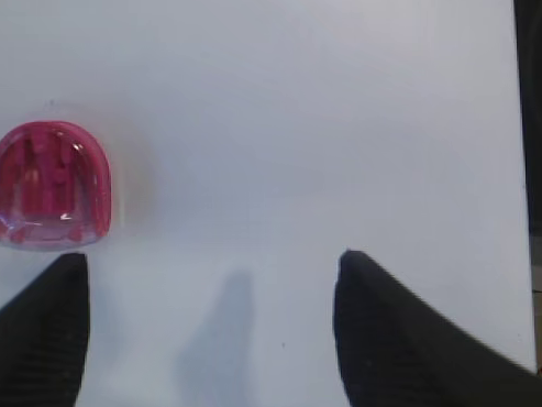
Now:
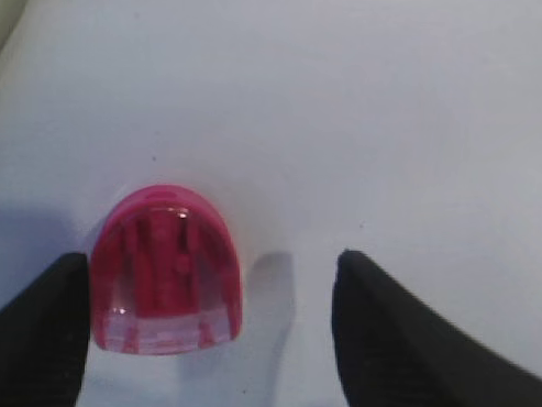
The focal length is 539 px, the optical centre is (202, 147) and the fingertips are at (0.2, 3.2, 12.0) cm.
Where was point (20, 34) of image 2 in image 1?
out of view
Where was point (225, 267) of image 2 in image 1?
[97, 182]
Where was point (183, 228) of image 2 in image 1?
[59, 146]
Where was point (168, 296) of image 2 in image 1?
[48, 201]
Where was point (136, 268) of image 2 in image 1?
[24, 177]
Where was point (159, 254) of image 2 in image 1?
[42, 167]
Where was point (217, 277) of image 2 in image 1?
[89, 190]
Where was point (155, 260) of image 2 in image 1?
[39, 171]
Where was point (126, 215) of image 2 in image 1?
[17, 133]
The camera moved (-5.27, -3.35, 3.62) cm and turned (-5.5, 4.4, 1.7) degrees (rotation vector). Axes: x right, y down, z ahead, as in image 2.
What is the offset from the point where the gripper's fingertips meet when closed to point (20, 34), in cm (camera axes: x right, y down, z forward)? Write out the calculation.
Match in image 1: out of view, so can't triangulate
Estimated depth ≈ 13.3 cm
Right of the camera = (x − centre x) × depth / focal length = (20 − 202) × 13.3 / 539 = -4.5 cm
Down from the camera = (y − centre y) × depth / focal length = (34 − 147) × 13.3 / 539 = -2.8 cm
Offset = (right, down, depth) − fingertips = (-4.5, -2.8, 13.3) − (0.2, 3.2, 12.0) = (-4.7, -6.0, 1.3) cm
If I closed now, would that point be between the fingertips? no
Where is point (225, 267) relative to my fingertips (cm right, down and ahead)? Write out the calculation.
Match in image 1: (97, 182)
Lens distortion: small
With the camera's turn undone = (97, 182) rotated by (5.5, -4.4, -1.7) degrees = (54, 134)
Disparity in x = 54 − 225 = -171 px
Pixels from centre = 54 − 202 = -148 px
Depth = (focal length × move right − pixels from centre × move ahead) / disparity = (539 × (-5.27) − (-148) × 3.62) / (-171) = (-2840.53 − (-535.76)) / (-171) = -2304.77 / (-171) = 13.5 cm
Right of the camera = (x − centre x) × depth / focal length = (225 − 202) × 13.5 / 539 = 0.6 cm
Down from the camera = (y − centre y) × depth / focal length = (267 − 147) × 13.5 / 539 = 3.0 cm
Offset = (right, down, depth) − fingertips = (0.6, 3.0, 13.5) − (0.2, 3.2, 12.0) = (0.4, -0.2, 1.5) cm
If I closed now, would that point be between the fingertips? maybe
